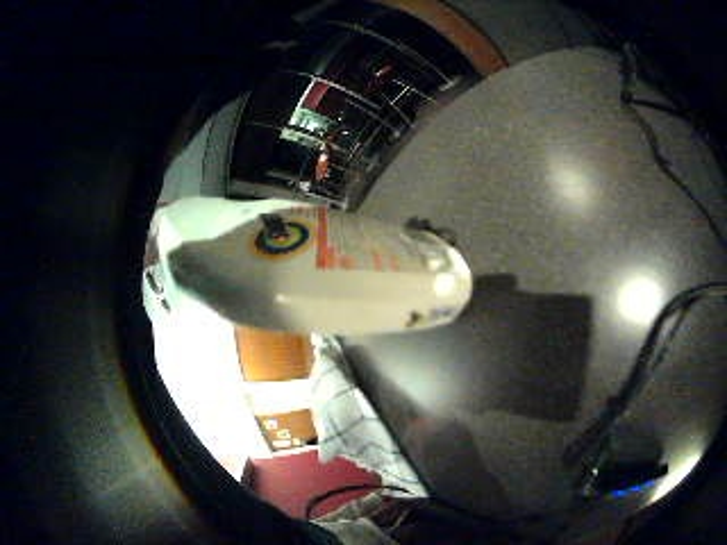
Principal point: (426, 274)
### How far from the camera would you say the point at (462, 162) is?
7.1 inches

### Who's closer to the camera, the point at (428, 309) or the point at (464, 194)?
the point at (428, 309)

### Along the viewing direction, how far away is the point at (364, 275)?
3.8 inches

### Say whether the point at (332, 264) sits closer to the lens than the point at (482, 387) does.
yes

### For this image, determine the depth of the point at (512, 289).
5.4 inches

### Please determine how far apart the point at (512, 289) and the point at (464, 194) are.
4.2 inches

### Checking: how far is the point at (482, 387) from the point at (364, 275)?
5.4 inches

